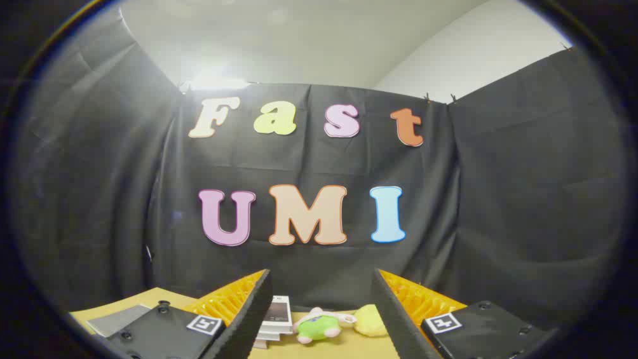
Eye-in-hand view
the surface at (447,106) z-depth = 109.6 centimetres
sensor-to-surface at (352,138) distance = 104.3 centimetres
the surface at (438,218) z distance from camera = 92.2 centimetres
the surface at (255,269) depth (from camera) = 85.2 centimetres
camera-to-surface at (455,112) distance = 101.8 centimetres
